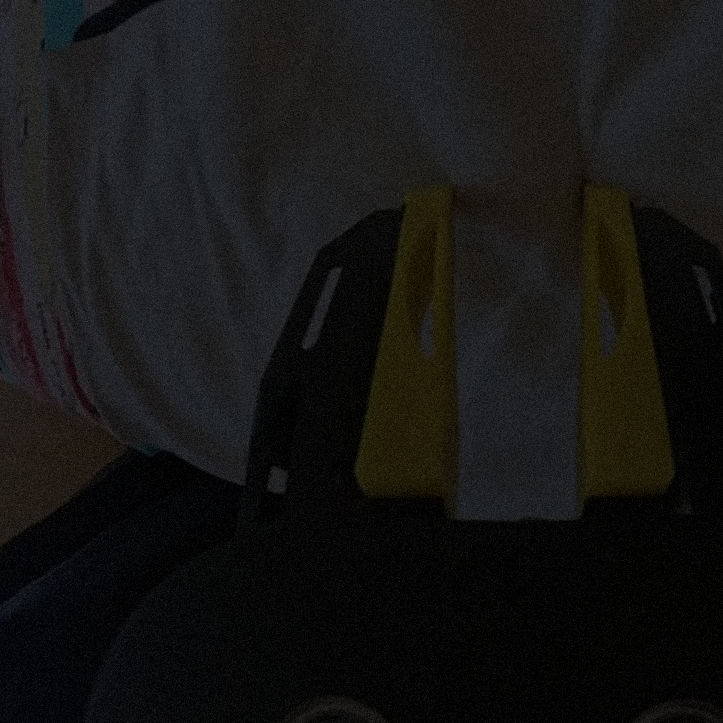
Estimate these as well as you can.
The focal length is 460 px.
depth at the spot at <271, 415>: 0.083 metres
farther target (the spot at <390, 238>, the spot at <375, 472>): The spot at <390, 238>
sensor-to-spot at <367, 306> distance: 0.091 metres
